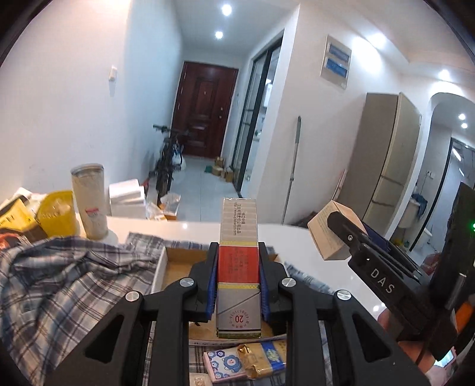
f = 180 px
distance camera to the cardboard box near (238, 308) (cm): 8.3
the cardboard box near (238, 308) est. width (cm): 2.3
